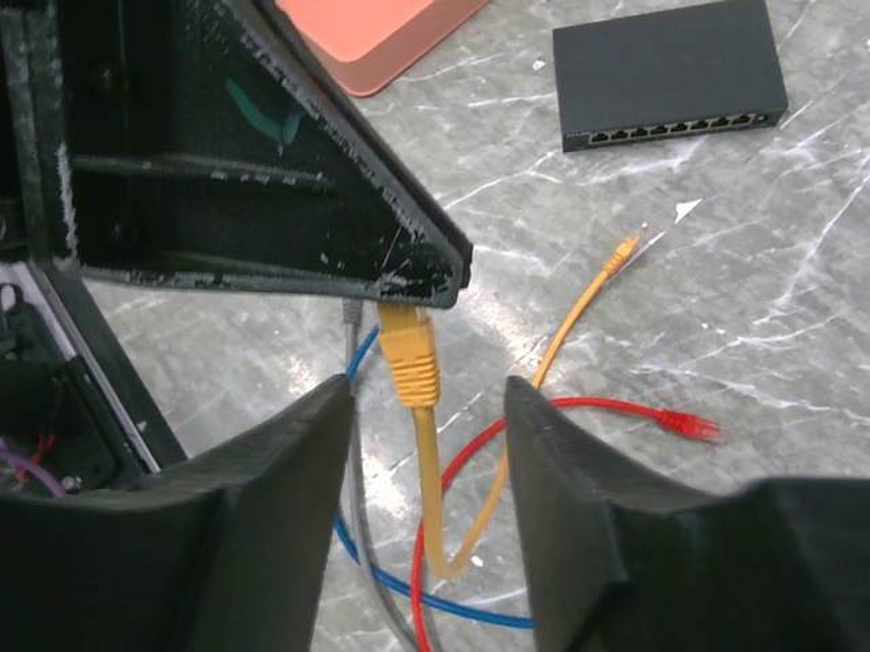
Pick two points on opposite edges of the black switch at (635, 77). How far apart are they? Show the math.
Real size ≈ 16.0 cm
Endpoints: (555, 88), (778, 59)
Apparent size = √((778 - 555)² + (88 - 59)²) = 225 px
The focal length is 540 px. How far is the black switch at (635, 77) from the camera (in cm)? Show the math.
Depth = focal length · real size / apparent size = 540 · 16.0 / 225 = 38.4 cm
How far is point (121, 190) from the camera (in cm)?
11.2
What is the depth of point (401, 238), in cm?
11.9
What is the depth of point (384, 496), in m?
0.386
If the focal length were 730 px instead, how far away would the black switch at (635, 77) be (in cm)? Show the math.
Depth = focal length · real size / apparent size = 730 · 16.0 / 225 = 51.9 cm
